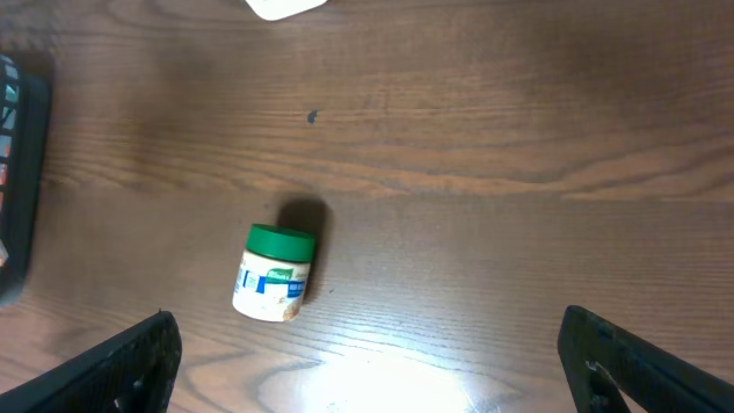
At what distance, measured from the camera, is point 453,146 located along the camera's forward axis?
37.4cm

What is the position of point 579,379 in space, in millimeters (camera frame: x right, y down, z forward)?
(49, 40, 86)

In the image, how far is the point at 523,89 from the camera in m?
0.36

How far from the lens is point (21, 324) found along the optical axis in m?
0.51

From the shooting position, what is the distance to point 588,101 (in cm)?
34.4

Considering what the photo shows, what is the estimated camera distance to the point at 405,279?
378mm

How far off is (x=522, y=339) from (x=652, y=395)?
305 millimetres

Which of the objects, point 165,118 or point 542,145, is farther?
point 165,118

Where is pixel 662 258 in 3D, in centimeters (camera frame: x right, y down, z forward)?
(25.2, 4.4, 32.1)

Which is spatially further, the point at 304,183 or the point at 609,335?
the point at 304,183

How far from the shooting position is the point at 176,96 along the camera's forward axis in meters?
0.47

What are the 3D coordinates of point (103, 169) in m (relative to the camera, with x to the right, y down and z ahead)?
(-0.350, -0.049, 0.493)

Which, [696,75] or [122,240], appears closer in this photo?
[696,75]

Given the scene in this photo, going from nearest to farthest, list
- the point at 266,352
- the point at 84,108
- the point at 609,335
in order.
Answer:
the point at 609,335 < the point at 266,352 < the point at 84,108

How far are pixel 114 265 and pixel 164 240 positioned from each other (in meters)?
0.09

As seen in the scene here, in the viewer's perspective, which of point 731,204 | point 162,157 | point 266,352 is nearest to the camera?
point 731,204

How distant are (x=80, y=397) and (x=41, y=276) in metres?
0.60

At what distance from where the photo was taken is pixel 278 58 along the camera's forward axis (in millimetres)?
433

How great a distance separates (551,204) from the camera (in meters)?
0.35

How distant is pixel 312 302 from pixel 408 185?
0.16 metres

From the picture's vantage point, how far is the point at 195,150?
45.6 cm

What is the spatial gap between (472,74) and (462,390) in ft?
1.00

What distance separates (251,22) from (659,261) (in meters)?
0.49
